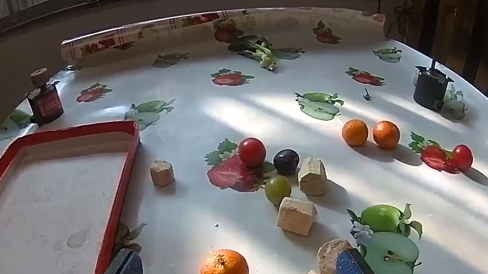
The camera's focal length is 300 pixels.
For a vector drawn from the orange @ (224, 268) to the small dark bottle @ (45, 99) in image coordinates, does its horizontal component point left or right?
left
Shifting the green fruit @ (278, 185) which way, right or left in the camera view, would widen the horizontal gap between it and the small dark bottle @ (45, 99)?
right
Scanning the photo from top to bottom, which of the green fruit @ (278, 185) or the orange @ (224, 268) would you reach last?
the orange
